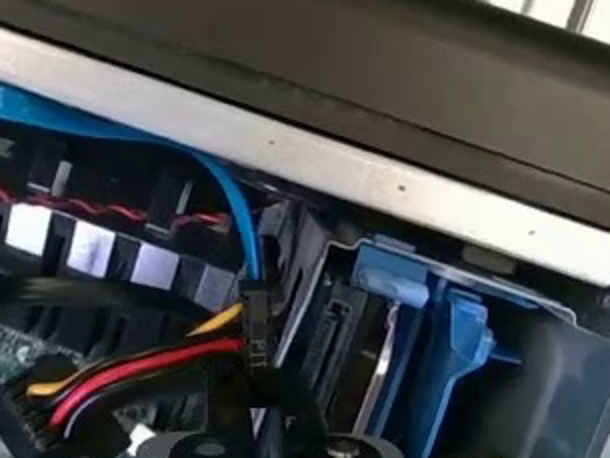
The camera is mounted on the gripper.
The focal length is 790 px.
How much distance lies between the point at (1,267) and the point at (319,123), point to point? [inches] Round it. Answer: approx. 5 in
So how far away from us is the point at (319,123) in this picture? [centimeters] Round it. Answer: approx. 16 cm
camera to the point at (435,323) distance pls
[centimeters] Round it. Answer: approx. 22 cm
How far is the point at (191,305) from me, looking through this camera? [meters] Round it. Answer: approx. 0.24 m
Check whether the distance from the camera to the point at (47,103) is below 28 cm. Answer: yes
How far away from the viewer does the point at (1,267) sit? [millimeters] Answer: approx. 240 mm
